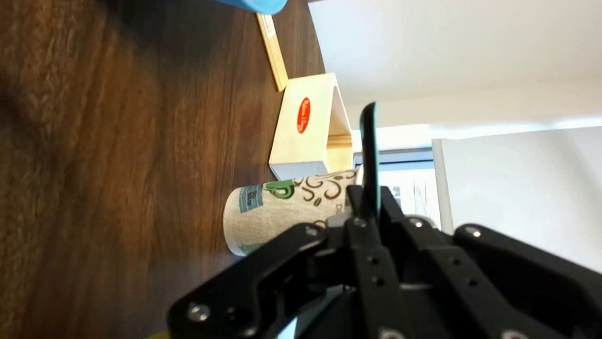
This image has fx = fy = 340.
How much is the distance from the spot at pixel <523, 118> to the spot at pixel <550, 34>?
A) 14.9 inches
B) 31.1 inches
A
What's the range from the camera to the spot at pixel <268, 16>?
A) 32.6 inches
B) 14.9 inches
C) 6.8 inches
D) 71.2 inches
B
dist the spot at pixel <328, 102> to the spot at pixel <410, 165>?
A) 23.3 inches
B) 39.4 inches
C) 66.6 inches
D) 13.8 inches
C
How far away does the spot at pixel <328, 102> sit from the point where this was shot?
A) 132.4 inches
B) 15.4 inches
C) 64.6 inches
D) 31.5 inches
B
